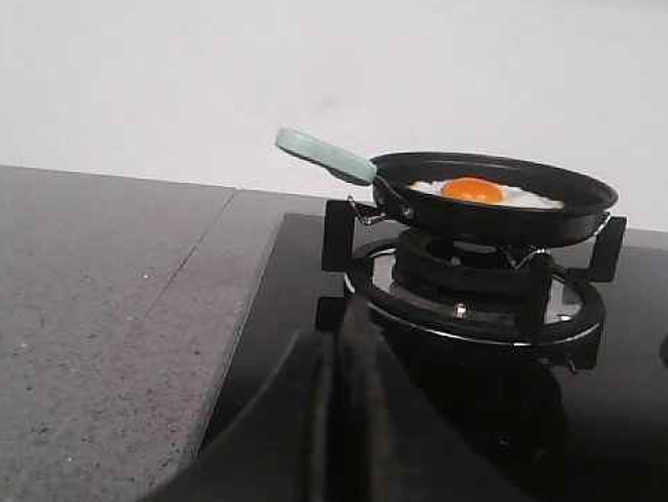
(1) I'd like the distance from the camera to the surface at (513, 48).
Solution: Its depth is about 26.9 in.
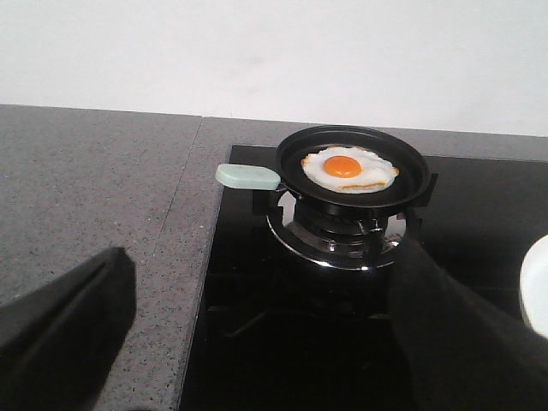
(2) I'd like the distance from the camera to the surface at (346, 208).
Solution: Its depth is about 15.3 in.
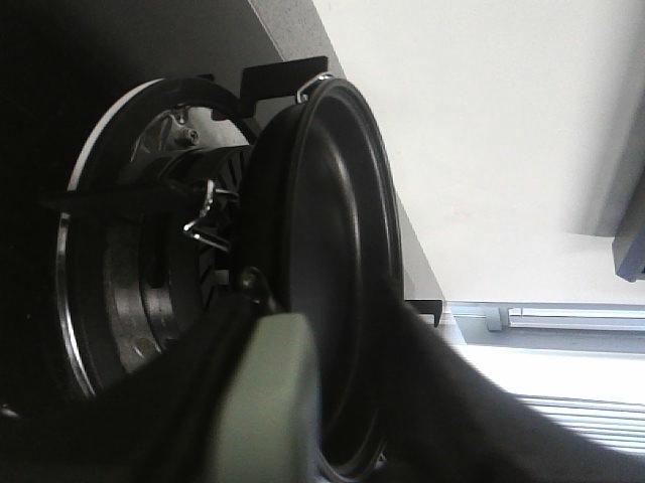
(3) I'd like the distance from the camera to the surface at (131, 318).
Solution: Its depth is about 7.7 in.
